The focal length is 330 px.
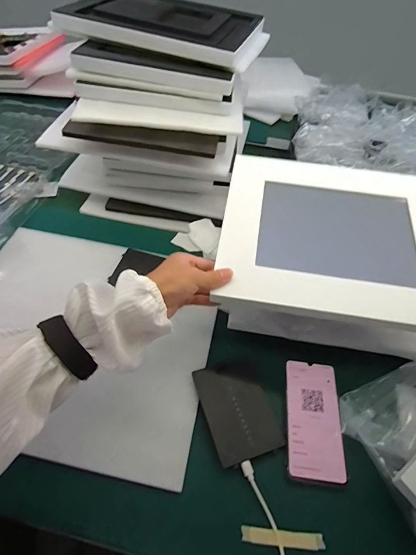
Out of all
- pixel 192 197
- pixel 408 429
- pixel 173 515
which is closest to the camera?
pixel 173 515

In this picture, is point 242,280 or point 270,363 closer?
point 242,280

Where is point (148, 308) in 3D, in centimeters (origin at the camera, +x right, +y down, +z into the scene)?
(-5.7, 3.0, 31.8)

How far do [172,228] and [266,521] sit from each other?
46.6 cm

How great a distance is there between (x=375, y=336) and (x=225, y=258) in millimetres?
230

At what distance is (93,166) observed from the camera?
25.38 inches

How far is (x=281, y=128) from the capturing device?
92.4 cm

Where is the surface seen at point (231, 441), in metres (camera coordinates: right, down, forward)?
(0.028, 0.193, 0.390)

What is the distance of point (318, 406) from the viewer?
429 millimetres

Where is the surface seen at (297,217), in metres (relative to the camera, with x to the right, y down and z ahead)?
(0.148, -0.100, 0.553)

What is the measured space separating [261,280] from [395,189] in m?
0.255

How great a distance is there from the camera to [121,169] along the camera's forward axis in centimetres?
62.8

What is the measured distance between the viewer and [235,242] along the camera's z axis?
43.4 cm

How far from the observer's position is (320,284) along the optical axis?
1.314 feet

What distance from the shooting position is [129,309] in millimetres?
308

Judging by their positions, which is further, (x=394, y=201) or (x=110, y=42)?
(x=110, y=42)

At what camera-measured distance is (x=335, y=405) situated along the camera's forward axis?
16.89 inches

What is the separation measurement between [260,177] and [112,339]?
324mm

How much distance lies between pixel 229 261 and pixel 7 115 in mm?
819

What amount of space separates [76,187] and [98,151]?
11.5 centimetres

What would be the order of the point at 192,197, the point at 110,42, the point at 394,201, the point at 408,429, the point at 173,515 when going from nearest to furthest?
1. the point at 173,515
2. the point at 408,429
3. the point at 394,201
4. the point at 110,42
5. the point at 192,197

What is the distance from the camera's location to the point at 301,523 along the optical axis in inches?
13.95

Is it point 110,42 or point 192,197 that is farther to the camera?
point 192,197
